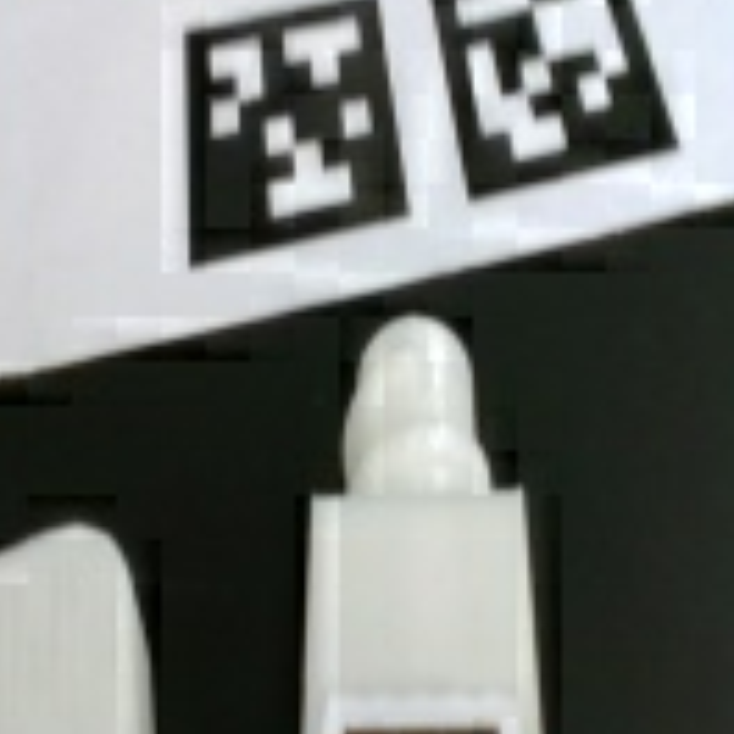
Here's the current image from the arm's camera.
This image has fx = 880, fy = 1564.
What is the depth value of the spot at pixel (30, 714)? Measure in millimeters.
126
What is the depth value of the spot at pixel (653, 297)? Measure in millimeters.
180
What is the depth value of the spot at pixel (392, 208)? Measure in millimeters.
194
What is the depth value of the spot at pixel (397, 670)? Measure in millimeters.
114
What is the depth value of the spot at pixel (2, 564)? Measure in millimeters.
136
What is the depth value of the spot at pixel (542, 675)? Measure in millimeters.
147
